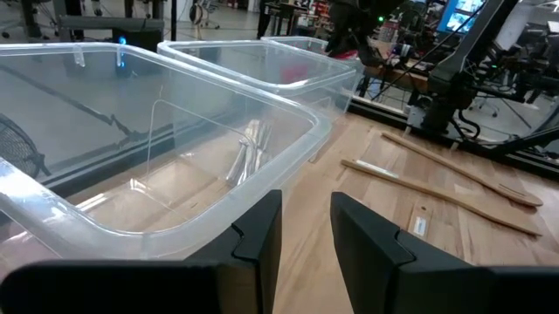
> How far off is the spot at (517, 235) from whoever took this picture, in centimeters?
Estimated at 38.7 centimeters.
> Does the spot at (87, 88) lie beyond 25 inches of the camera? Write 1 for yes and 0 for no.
0
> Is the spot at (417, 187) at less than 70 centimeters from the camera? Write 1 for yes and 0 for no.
1
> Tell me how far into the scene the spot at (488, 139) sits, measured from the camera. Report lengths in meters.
0.646 meters or so.
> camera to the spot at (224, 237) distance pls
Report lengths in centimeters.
It's 6.9 centimeters away.
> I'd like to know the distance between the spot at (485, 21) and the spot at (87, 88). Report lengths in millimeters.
About 706 millimeters, straight-line.
